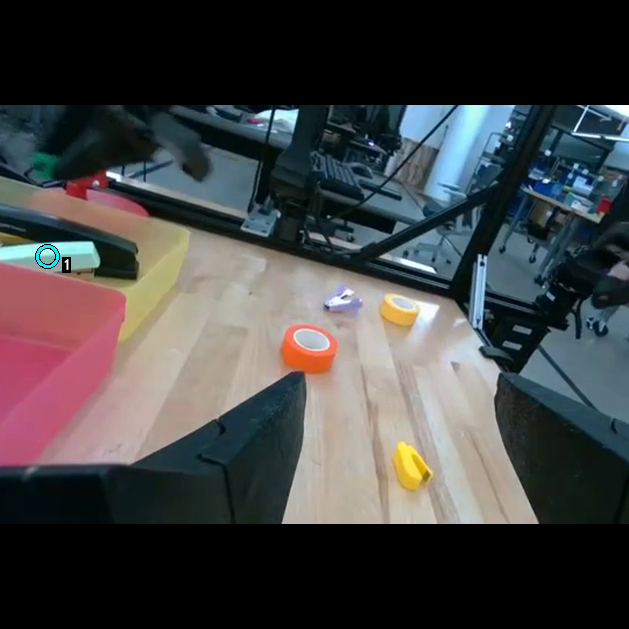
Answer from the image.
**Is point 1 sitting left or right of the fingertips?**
left

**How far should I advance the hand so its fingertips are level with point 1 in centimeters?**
roughly 25.2 centimetres

